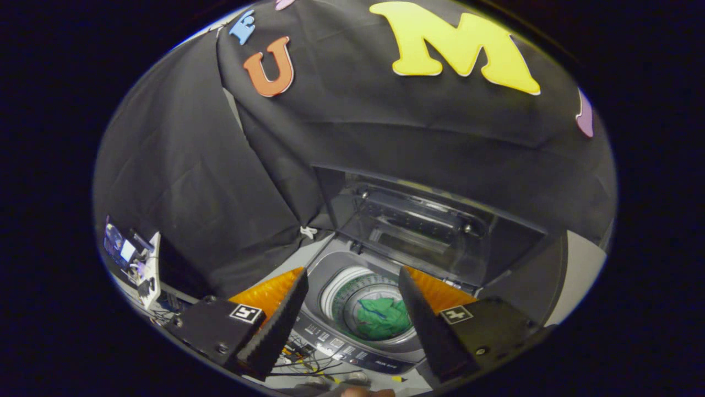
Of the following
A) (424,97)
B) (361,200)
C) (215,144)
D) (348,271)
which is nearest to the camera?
(361,200)

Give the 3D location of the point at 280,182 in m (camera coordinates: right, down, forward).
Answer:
(-0.479, -0.133, 1.019)

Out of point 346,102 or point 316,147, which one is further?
point 316,147

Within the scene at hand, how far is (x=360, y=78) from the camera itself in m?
0.373

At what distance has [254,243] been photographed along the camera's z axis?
112.3 cm

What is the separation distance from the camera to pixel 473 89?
0.831 ft

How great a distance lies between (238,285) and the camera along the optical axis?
41.78 inches

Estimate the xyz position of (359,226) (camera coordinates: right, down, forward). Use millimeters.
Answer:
(3, 55, 342)

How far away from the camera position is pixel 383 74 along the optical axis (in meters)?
0.335

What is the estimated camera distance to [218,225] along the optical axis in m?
0.857

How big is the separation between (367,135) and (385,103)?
0.479 feet

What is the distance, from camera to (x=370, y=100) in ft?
1.381

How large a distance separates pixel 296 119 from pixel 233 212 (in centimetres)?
75.7

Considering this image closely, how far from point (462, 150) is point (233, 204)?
117.0 centimetres

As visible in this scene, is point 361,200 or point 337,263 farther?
point 337,263

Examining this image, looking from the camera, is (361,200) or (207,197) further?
(207,197)

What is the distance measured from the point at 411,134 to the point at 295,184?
0.796 meters

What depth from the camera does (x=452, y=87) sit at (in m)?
0.282

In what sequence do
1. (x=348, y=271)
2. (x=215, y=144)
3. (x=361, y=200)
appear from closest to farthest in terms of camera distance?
1. (x=361, y=200)
2. (x=348, y=271)
3. (x=215, y=144)

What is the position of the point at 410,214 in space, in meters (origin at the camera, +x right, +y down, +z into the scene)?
(0.069, 0.020, 0.227)

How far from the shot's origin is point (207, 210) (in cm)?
76.6

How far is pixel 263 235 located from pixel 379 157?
3.446 ft

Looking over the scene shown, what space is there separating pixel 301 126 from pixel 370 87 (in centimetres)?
36.6
